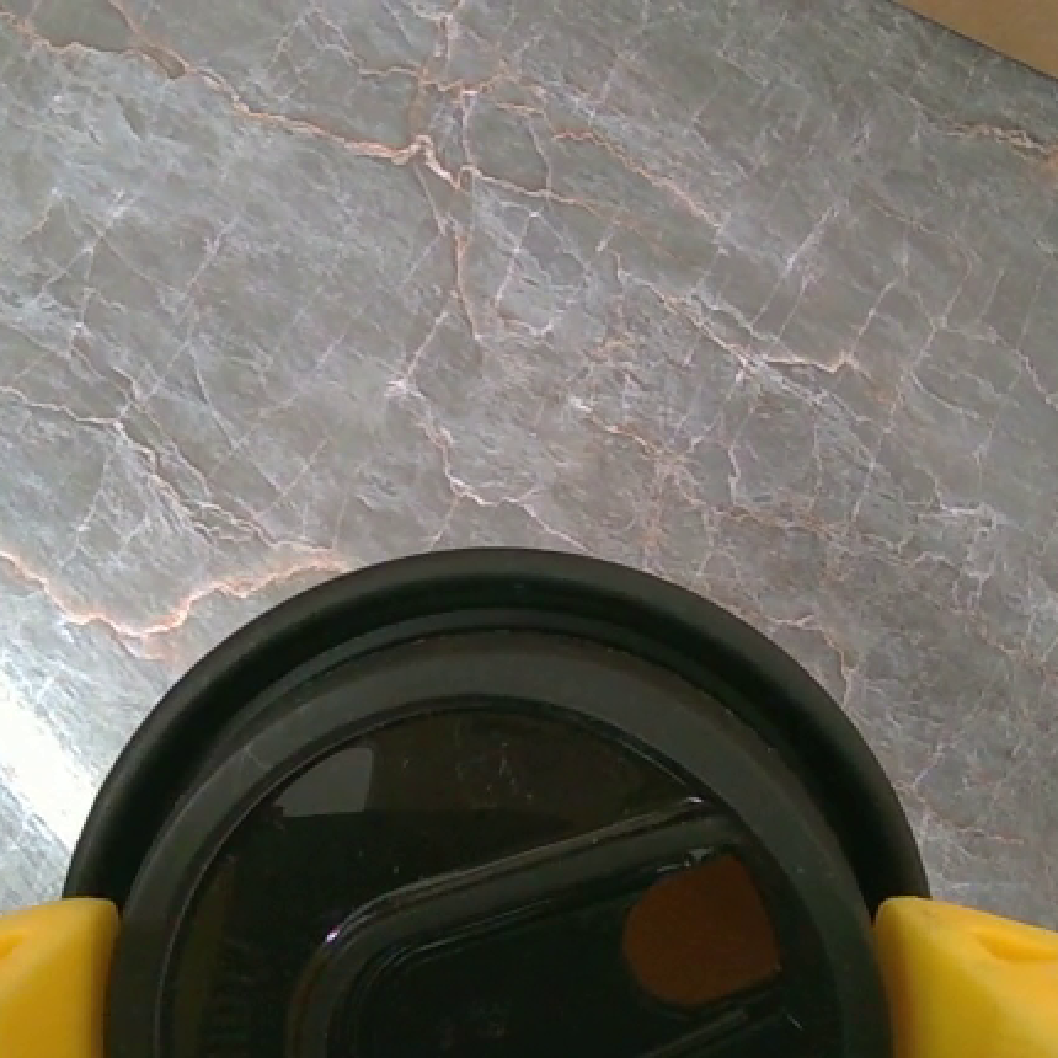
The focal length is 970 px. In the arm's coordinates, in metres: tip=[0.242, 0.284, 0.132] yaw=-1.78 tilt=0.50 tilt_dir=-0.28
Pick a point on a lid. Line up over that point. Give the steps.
Lid: pixel (498, 859)
Where the gripper would land: (498, 944)
Offset right in the image ≈ -0.001 m
Offset up in the image ≈ 0.010 m
Image right, in the arm's axes = (cos(yaw), sin(yaw)) = (cos(-1.78), sin(-1.78)) = (-0.208, -0.978)
Image up, in the arm's axes = (-sin(yaw), cos(yaw)) = (0.978, -0.208)
Move = offset right × image right + offset up × image up = -0.001 × (-0.208, -0.978) + 0.010 × (0.978, -0.208) = (0.010, -0.001) m
Goal = tip + move = (0.242, 0.284) + (0.010, -0.001) = (0.252, 0.283) m
Distance to move = √(0.010² + (-0.001)²) = 0.010 m
Lined up before the move (within 0.02 m)? 0.010 < 0.02, so yes
